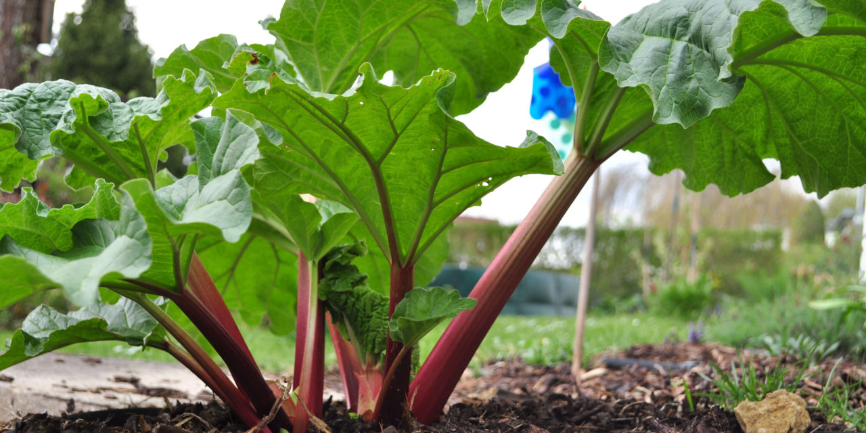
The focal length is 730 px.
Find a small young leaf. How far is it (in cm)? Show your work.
Position in the image: (354, 300)
Opposite edges: (333, 247), (377, 358)
Apparent span = √((377 − 333)² + (358 − 247)²) = 119 px
True span ≈ 10.3 cm
Distance from the camera = focal length × true span ÷ apparent span = 730 × 10.3 ÷ 119 = 63.2 cm
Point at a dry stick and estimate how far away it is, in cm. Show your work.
Position in the image: (585, 281)
Opposite edges: (575, 383), (599, 168)
Apparent span = √((599 − 575)² + (383 − 168)²) = 216 px
True span ≈ 38.8 cm
Distance from the camera = focal length × true span ÷ apparent span = 730 × 38.8 ÷ 216 = 131.1 cm
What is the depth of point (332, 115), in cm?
54.6
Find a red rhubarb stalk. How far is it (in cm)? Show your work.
Position in the image: (495, 290)
Opposite edges: (415, 415), (584, 157)
Apparent span = √((584 − 415)² + (415 − 157)²) = 308 px
True span ≈ 26.6 cm
Distance from the camera = focal length × true span ÷ apparent span = 730 × 26.6 ÷ 308 = 63.0 cm
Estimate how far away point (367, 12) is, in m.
0.69
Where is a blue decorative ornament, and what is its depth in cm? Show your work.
Position in the image: (550, 95)
Opposite edges: (538, 67), (561, 118)
Apparent span = √((561 − 538)² + (118 − 67)²) = 56 px
True span ≈ 10.8 cm
Distance from the camera = focal length × true span ÷ apparent span = 730 × 10.8 ÷ 56 = 140.8 cm
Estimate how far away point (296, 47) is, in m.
0.71
